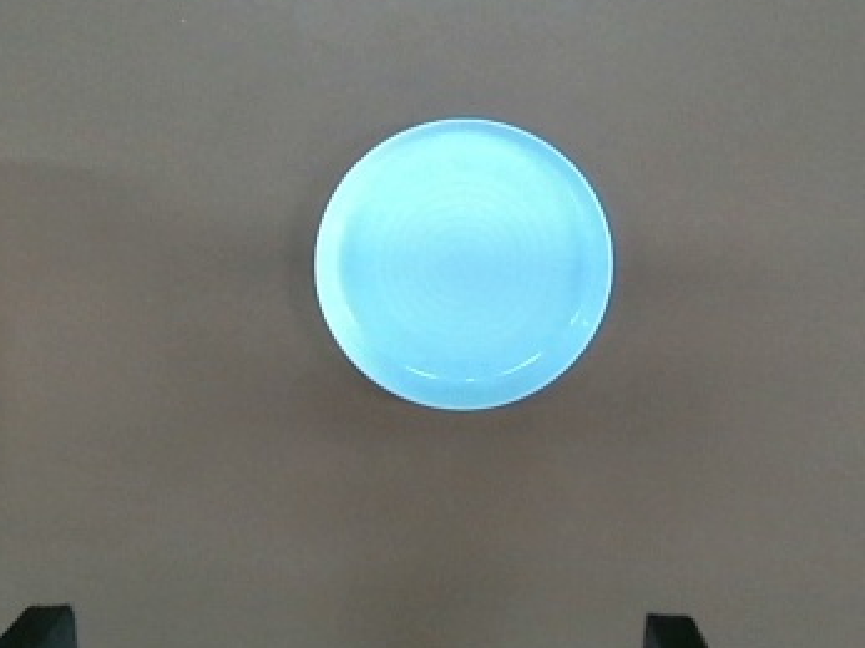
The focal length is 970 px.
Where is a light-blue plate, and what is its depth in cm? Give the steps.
Location: (462, 243)
Endpoints: (360, 160), (568, 368)
Apparent span = sqrt((568 - 360)^2 + (368 - 160)^2) = 294 px
Real span ≈ 18.5 cm
Distance from the camera = focal length * real span / apparent span = 970 * 18.5 / 294 = 61.0 cm
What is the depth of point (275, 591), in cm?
67.0
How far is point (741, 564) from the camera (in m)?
0.664
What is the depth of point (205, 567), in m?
0.666
